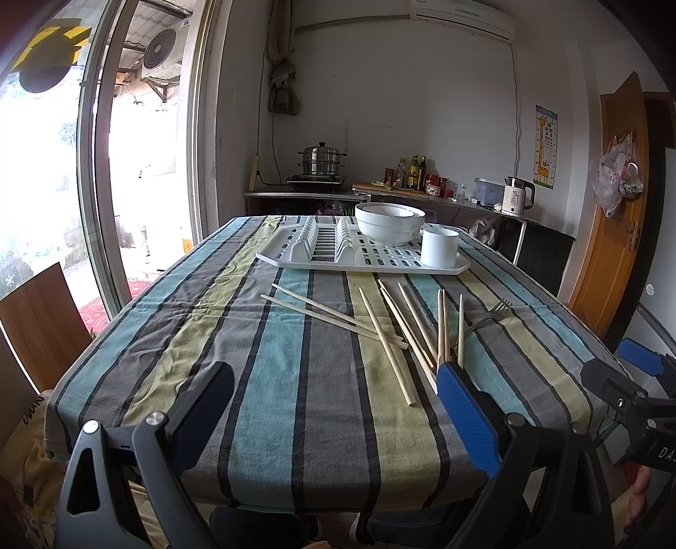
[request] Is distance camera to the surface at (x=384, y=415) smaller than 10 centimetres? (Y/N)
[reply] N
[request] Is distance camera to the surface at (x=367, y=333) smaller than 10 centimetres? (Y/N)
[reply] N
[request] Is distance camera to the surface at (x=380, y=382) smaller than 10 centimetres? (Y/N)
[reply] N
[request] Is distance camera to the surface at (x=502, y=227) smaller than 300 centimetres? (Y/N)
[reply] Y
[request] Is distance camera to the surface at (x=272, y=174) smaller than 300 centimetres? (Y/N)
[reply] Y
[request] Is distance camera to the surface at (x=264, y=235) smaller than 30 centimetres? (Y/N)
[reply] N
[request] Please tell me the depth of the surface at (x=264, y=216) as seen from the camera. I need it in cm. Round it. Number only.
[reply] 78
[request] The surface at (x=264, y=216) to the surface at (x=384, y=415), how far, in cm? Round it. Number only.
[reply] 71
